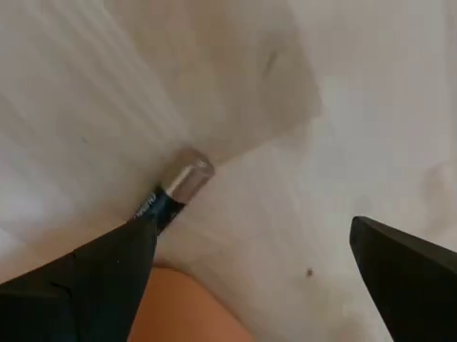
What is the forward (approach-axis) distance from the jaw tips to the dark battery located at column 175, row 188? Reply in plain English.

Moving straight along its axis, the tool tip reaches the level of the dark battery located at column 175, row 188 after 0.5 inches.

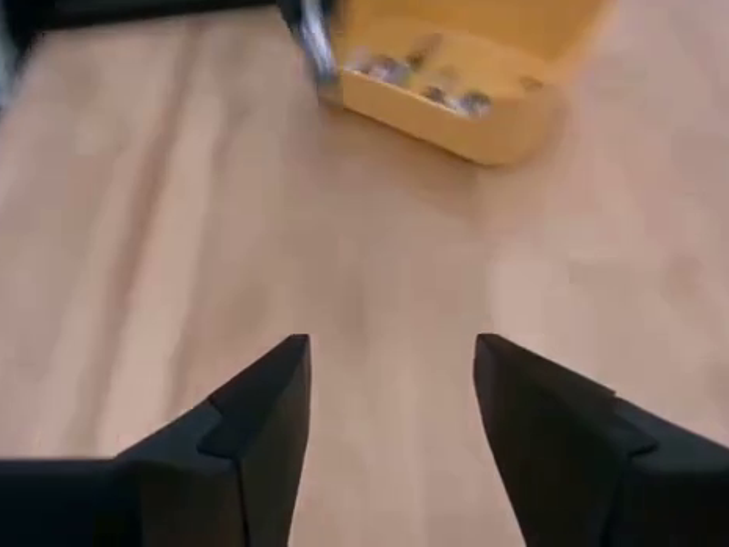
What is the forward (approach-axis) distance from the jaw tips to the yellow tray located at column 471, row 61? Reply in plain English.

Moving straight along its axis, the tool tip reaches the level of the yellow tray located at column 471, row 61 after 13.7 inches.

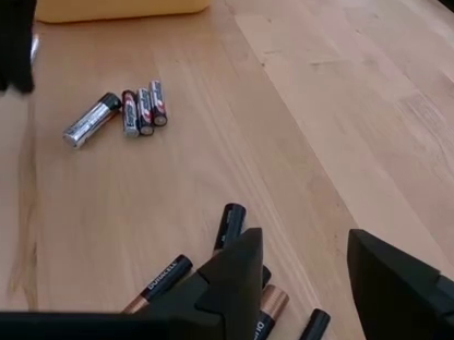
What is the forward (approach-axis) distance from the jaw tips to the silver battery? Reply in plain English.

Moving straight along its axis, the tool tip reaches the level of the silver battery after 5.9 inches.

